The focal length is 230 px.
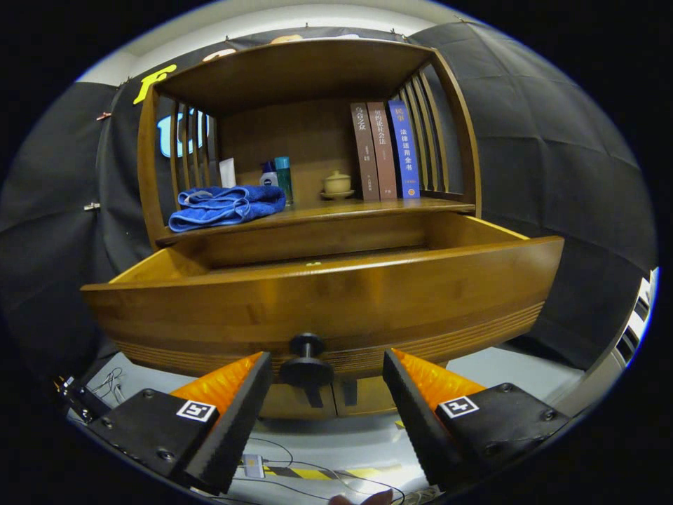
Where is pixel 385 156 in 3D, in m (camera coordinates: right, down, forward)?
(0.105, -0.236, 0.446)

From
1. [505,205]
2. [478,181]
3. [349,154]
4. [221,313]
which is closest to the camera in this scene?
[221,313]

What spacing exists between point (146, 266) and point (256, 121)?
1.840 feet

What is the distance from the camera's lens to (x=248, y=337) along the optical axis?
5.77 inches

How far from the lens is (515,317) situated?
0.534 feet

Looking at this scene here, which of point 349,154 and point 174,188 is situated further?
point 349,154

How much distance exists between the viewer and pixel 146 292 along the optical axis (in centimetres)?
13.4

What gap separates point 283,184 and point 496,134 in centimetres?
85.0

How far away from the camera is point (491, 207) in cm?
76.7

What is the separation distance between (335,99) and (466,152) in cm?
46.9

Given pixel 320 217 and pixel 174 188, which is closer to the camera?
pixel 320 217

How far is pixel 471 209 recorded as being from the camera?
304 millimetres

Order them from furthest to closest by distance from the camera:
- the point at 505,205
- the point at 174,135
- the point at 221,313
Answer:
1. the point at 505,205
2. the point at 174,135
3. the point at 221,313

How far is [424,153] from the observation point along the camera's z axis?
45.7 cm

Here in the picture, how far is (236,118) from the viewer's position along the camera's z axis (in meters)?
0.532

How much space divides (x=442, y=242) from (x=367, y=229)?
136 millimetres

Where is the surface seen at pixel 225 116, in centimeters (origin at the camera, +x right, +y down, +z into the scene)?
(-33.3, -48.5, 52.5)

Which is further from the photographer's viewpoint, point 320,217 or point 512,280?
point 320,217

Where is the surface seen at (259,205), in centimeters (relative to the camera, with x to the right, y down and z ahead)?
(-12.7, -9.0, 36.2)

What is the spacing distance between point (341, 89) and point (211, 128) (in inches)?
15.43

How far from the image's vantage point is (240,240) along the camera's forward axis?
0.408 meters

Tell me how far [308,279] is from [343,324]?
1.73 inches

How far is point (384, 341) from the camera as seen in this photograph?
6.13 inches
